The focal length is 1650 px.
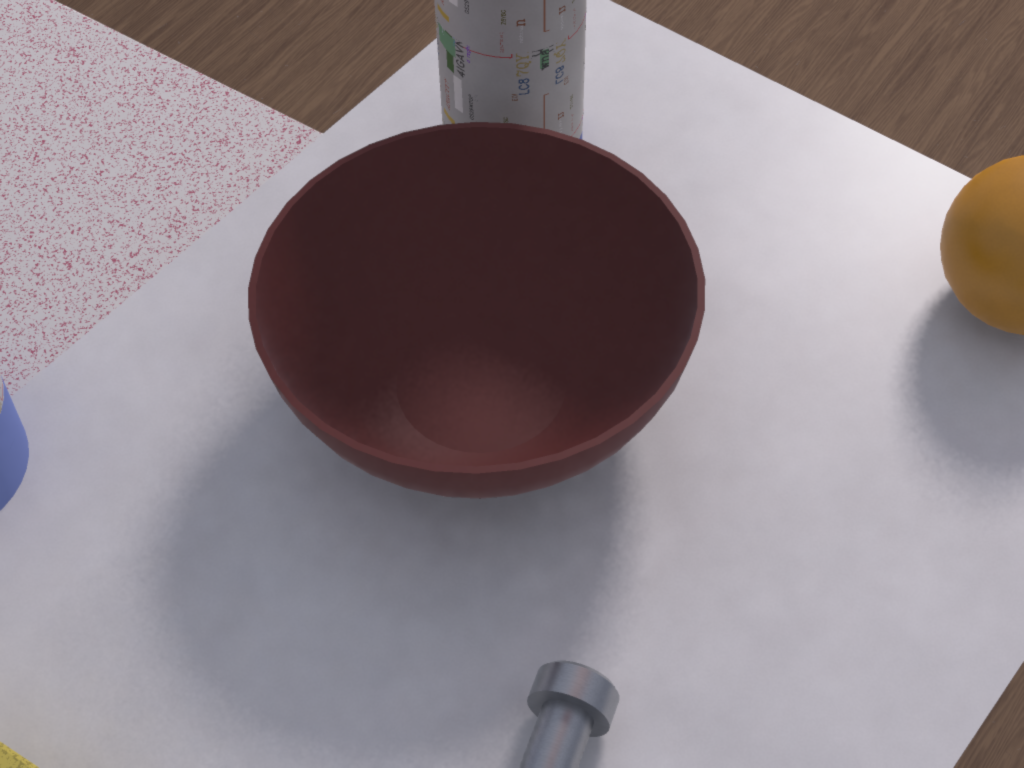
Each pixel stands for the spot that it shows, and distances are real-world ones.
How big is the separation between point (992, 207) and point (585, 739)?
0.272 meters

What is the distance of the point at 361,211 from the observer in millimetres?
692

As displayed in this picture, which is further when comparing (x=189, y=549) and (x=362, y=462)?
(x=189, y=549)

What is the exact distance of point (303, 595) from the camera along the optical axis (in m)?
0.632

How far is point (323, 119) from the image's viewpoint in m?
1.812

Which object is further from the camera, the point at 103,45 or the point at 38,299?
the point at 103,45

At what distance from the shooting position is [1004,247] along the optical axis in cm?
65.7

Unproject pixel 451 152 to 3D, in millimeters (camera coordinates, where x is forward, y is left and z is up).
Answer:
(694, 26, 98)

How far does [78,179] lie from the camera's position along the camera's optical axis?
76.7 cm

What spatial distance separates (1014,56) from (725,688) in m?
1.427

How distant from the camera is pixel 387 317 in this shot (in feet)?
2.304

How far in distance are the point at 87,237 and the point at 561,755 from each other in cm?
33.7

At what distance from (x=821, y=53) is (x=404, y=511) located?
1.342 m

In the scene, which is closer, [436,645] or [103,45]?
[436,645]

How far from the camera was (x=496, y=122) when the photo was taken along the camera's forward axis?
720 mm

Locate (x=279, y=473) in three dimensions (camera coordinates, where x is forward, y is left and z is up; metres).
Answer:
(0.666, 0.094, -0.036)

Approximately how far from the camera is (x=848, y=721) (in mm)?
598
